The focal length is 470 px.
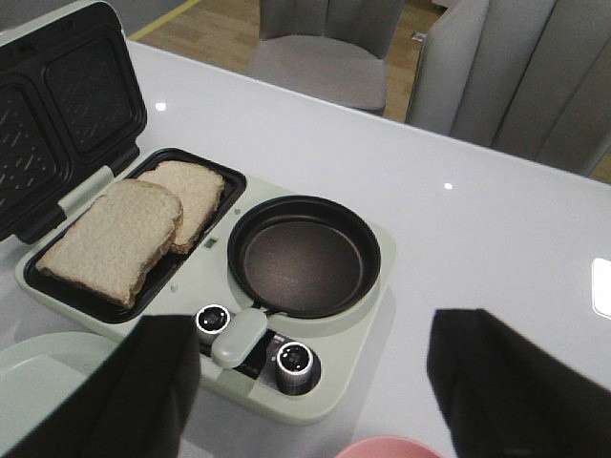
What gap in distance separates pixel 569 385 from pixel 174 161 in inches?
22.41

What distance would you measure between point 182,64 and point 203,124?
19.4 centimetres

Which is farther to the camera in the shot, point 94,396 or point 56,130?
point 56,130

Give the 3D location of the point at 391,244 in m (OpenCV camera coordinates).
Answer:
(0.103, 0.031, 0.542)

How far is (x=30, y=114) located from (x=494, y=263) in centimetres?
56.4

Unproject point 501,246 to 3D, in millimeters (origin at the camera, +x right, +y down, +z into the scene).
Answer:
(268, 39, 638)

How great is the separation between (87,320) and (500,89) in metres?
1.08

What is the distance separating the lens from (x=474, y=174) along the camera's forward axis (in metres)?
0.74

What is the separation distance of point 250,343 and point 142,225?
183mm

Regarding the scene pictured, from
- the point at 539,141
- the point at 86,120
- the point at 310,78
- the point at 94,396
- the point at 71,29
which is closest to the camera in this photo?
the point at 94,396

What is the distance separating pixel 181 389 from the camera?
0.312ft

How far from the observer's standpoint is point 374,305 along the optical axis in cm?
48.1

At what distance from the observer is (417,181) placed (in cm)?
71.7

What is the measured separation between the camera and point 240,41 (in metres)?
2.64

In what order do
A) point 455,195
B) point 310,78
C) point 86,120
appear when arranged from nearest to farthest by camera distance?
point 86,120 → point 455,195 → point 310,78

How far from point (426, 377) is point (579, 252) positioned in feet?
1.02

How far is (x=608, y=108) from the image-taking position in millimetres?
1004

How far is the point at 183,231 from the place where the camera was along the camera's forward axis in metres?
0.51

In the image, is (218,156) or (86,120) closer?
(86,120)

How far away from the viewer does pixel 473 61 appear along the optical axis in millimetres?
1139

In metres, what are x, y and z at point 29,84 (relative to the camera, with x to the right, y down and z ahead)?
(-0.265, -0.129, 0.459)

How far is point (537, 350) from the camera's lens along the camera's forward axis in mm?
86

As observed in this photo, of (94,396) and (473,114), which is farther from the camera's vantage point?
(473,114)
